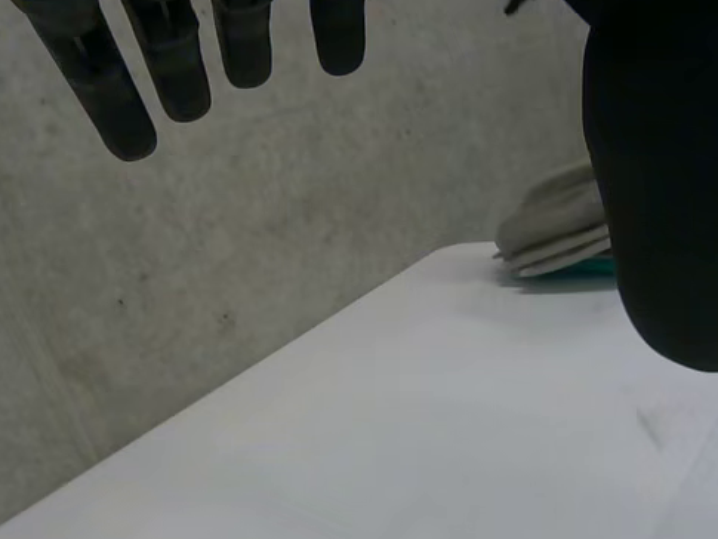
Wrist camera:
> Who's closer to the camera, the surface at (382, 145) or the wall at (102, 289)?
wall at (102, 289)
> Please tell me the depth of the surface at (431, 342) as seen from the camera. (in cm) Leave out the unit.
65.1
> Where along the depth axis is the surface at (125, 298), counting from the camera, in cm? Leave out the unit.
66.6
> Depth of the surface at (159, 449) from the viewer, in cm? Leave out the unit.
62.2
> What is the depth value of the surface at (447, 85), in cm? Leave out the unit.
105.2
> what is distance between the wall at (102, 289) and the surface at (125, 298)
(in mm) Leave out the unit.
27
